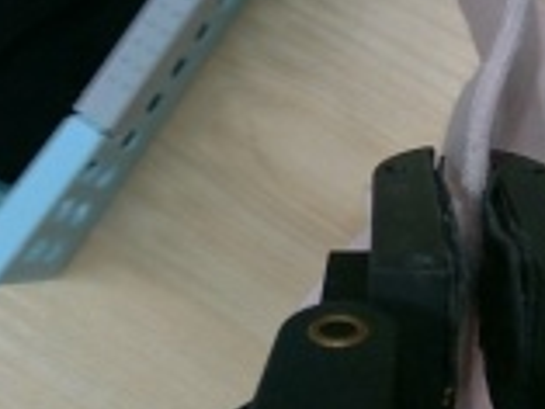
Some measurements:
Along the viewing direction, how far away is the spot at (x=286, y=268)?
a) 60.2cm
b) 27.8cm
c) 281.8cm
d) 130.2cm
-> b) 27.8cm
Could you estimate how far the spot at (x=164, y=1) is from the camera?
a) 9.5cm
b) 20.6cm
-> b) 20.6cm
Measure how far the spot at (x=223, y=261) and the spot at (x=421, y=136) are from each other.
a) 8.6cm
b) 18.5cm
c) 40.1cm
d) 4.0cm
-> a) 8.6cm
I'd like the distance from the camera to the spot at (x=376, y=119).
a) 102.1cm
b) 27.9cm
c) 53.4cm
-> b) 27.9cm
